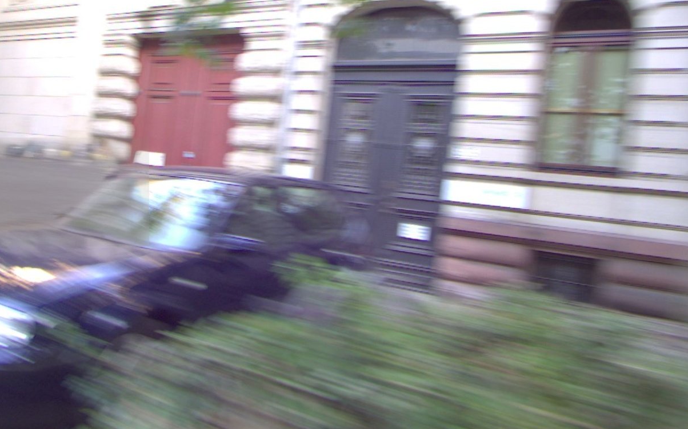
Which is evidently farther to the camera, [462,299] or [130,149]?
[130,149]

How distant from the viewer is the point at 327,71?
29.0ft

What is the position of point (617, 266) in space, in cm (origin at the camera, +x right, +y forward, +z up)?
(314, 678, -57)

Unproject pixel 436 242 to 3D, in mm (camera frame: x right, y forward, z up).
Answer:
(1303, 8117, -370)

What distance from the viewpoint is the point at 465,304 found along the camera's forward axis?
293 inches

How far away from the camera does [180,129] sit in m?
10.2

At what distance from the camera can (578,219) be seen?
716cm

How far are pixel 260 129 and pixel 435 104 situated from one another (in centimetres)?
280

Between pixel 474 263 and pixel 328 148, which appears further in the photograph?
pixel 328 148

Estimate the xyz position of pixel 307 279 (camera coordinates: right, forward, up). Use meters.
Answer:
(-0.28, 4.24, -0.47)

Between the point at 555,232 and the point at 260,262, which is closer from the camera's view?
the point at 260,262

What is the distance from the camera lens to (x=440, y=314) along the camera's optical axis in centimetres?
687

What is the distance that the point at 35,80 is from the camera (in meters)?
11.6

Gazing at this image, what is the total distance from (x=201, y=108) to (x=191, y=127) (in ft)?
1.28

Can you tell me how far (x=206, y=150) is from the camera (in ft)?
32.7

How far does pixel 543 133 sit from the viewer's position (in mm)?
7747

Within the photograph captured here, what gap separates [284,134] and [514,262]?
150 inches

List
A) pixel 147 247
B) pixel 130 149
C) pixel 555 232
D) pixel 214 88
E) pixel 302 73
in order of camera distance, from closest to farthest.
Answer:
pixel 147 247, pixel 555 232, pixel 302 73, pixel 214 88, pixel 130 149

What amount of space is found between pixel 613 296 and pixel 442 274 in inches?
78.5

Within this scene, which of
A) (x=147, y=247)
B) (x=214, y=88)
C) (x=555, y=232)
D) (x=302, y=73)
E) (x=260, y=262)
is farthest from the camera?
(x=214, y=88)

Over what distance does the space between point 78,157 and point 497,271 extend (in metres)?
7.94

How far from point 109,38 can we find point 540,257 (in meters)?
8.58

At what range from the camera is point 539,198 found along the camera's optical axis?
24.0ft
